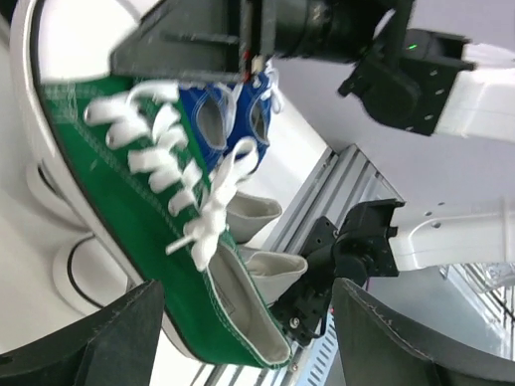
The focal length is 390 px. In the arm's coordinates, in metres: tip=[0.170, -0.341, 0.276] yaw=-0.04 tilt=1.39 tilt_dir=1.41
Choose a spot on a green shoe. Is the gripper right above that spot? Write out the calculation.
Green shoe: pixel (113, 141)
Spot straight below the gripper: (86, 375)
Error right in the picture ≈ -0.050 m (as if seen from straight overhead; perspective puts the point's pixel right of the landing spot)
Error up in the picture ≈ 0.092 m
Picture right, in the arm's axes = (cos(yaw), sin(yaw)) = (cos(-0.04), sin(-0.04)) = (0.999, -0.040)
Picture up, in the arm's axes = (-sin(yaw), cos(yaw)) = (0.040, 0.999)
Move = error right × picture right + error up × picture up = -0.050 × (0.999, -0.040) + 0.092 × (0.040, 0.999) = (-0.046, 0.094) m
New position = tip + move = (0.170, -0.341) + (-0.046, 0.094) = (0.124, -0.247) m
Distance to move = √((-0.046)² + 0.094²) = 0.105 m
Lined up (within 0.02 m)? 0.105 ≥ 0.02, so no
